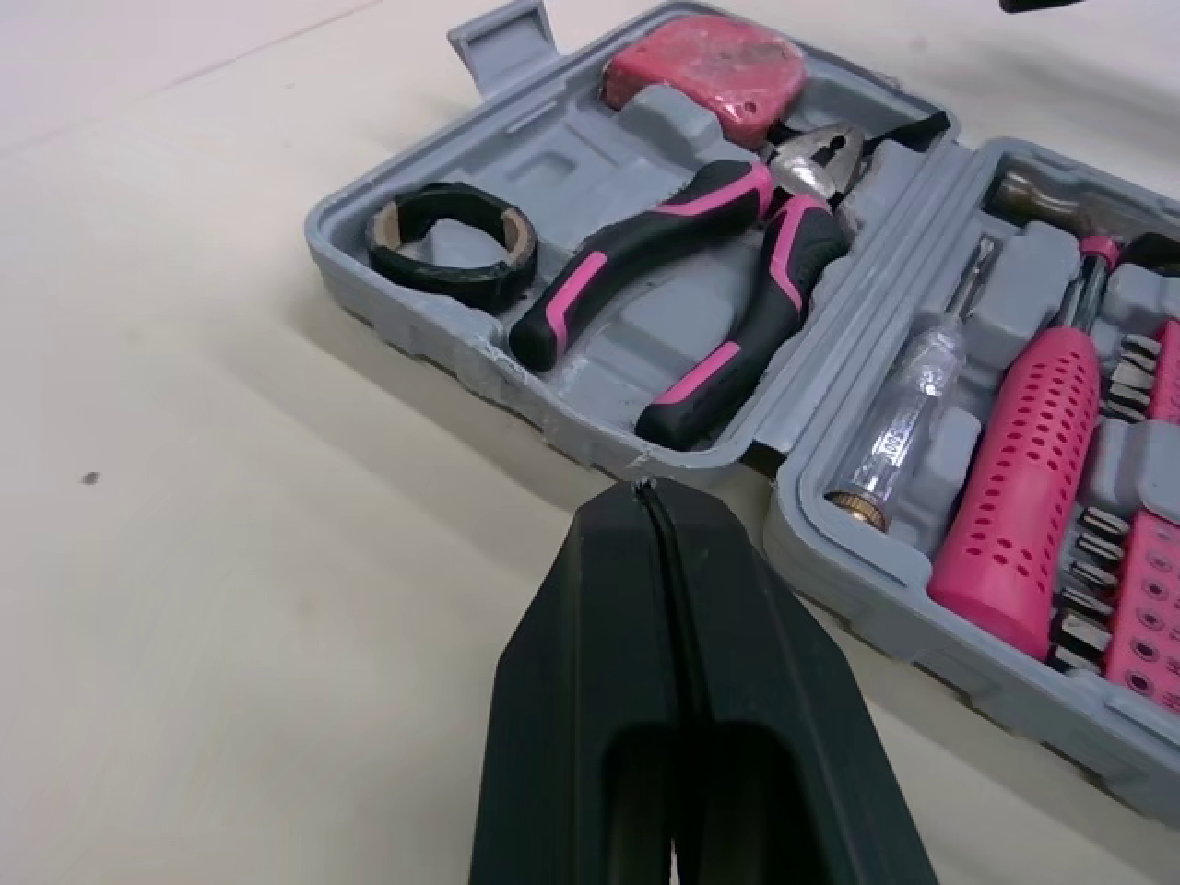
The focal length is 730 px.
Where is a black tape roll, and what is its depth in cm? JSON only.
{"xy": [489, 286], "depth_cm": 17.4}
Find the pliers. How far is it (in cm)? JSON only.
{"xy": [731, 194], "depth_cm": 20.2}
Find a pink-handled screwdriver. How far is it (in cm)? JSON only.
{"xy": [998, 557], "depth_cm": 14.4}
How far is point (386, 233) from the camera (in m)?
0.184
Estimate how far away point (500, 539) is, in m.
0.153
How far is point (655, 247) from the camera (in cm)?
19.0
